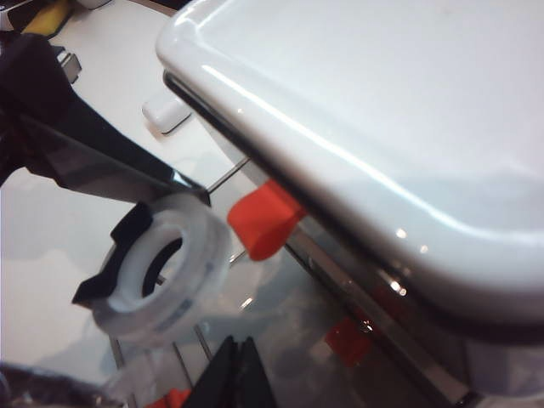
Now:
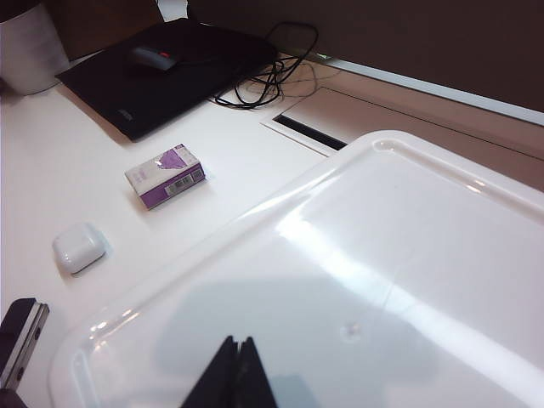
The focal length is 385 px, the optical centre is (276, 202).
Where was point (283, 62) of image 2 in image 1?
out of view
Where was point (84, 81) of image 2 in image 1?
out of view
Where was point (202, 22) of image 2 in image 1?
out of view
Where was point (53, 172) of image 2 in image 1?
[131, 62]
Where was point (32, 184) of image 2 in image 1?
[114, 74]
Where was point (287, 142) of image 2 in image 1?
out of view
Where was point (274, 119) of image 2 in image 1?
out of view
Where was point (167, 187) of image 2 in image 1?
hidden
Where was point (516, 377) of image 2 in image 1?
out of view
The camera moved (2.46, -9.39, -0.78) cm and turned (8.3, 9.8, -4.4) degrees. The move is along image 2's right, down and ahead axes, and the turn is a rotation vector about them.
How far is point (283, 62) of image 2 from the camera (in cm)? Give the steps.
Match in image 1: out of view, so can't triangulate
Depth by eye ≈ 60.3 cm
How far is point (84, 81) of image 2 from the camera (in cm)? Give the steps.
Match in image 1: out of view, so can't triangulate
Depth by eye ≈ 66.4 cm
